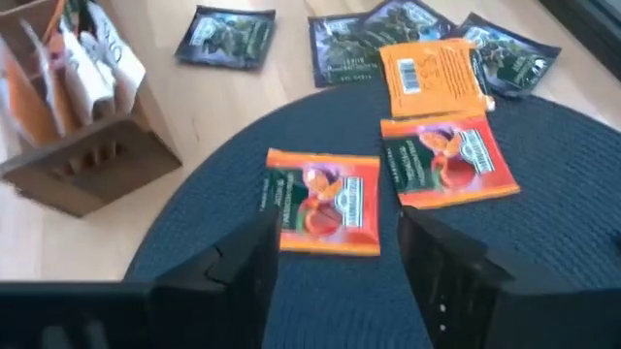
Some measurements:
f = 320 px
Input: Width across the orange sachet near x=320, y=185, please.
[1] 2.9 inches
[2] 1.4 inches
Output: [1] 2.9 inches
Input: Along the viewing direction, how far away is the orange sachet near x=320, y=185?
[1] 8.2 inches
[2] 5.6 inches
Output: [1] 8.2 inches
